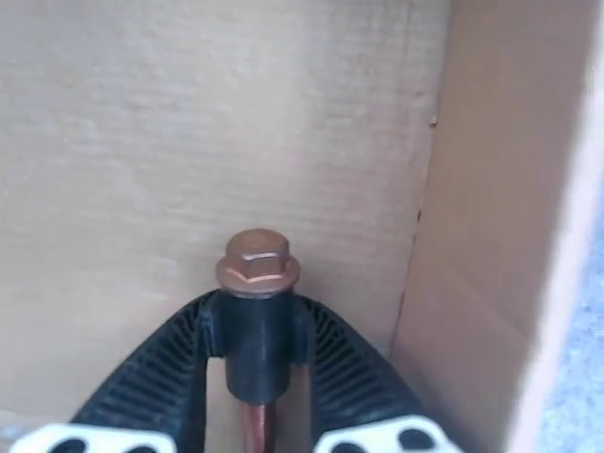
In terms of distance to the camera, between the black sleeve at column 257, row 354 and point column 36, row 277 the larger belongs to point column 36, row 277.
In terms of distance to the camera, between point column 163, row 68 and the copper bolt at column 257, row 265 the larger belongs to point column 163, row 68.
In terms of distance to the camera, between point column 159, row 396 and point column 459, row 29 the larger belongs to point column 459, row 29.
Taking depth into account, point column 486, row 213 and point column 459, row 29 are 0.05 m apart.
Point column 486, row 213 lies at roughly 0.09 m from the camera.
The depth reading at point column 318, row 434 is 0.08 m.
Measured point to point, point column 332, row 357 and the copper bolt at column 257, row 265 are 0.03 m apart.
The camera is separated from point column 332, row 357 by 0.10 m.
